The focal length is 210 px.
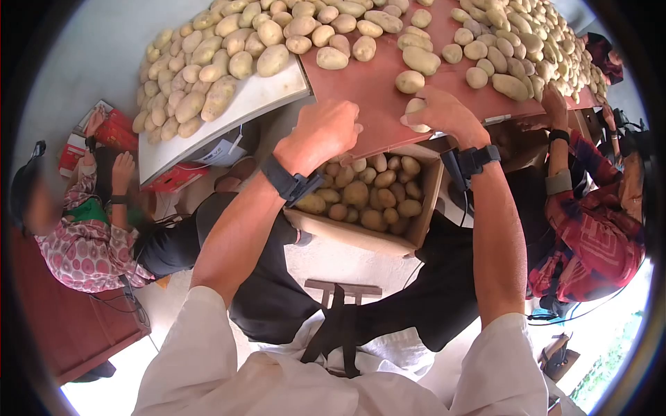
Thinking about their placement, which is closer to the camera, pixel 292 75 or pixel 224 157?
pixel 292 75

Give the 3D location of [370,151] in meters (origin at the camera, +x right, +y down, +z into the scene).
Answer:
(0.069, -0.110, 0.385)

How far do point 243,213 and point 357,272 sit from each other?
0.65m

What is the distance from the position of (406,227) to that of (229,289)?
59.0cm

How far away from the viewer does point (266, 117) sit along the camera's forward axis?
76.5 centimetres

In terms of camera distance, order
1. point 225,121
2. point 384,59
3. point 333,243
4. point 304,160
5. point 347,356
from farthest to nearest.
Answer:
point 333,243 > point 225,121 > point 384,59 > point 347,356 > point 304,160

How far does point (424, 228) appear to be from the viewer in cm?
54.8

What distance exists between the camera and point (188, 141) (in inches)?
16.63

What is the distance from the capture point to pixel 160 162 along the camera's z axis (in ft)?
1.43

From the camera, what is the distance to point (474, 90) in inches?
14.53

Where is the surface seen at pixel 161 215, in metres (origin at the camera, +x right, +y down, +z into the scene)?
(-0.901, 0.023, 0.845)

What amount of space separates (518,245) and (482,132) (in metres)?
0.16

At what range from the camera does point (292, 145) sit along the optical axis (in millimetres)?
242

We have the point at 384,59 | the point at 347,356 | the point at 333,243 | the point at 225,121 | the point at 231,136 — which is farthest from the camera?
the point at 333,243

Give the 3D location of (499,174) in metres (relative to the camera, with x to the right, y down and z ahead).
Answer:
(0.220, -0.048, 0.216)

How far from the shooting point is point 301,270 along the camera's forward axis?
0.83 m

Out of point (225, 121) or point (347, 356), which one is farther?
point (225, 121)

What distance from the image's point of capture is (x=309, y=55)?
38.9 centimetres

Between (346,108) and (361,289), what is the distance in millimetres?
695

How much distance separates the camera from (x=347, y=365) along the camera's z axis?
0.32 m

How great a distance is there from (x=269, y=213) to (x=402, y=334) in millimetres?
333

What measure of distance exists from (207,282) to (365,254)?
24.94 inches

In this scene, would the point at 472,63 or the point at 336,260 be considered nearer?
the point at 472,63
